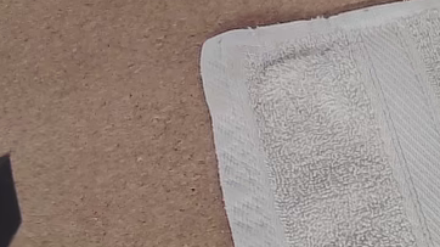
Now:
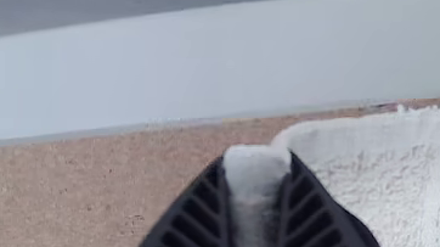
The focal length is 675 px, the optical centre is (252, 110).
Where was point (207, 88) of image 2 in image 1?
out of view
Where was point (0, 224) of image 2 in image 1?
out of view
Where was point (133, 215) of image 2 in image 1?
out of view
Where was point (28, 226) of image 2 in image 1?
out of view
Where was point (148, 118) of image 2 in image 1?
out of view
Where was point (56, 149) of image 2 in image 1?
out of view
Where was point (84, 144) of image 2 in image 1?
out of view
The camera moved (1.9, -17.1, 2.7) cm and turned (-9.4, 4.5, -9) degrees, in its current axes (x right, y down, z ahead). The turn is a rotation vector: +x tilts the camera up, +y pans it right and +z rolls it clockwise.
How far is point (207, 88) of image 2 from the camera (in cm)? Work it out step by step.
Match in image 1: out of view, so can't triangulate
Depth by eye ≈ 26.5 cm
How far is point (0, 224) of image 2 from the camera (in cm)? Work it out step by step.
Match in image 1: out of view, so can't triangulate
Depth by eye ≈ 24.4 cm
